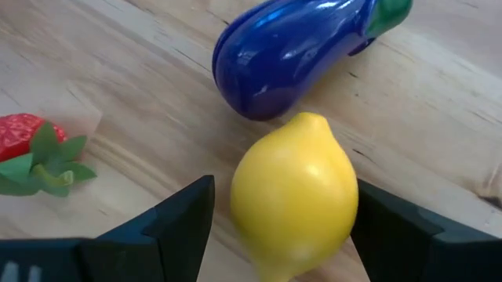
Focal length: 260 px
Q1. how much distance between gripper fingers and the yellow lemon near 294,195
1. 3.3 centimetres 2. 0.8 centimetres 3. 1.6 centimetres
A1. 1

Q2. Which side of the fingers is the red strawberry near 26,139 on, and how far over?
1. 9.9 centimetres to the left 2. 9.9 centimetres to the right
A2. 1

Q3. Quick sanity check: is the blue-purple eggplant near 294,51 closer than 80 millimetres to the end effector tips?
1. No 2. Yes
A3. 2

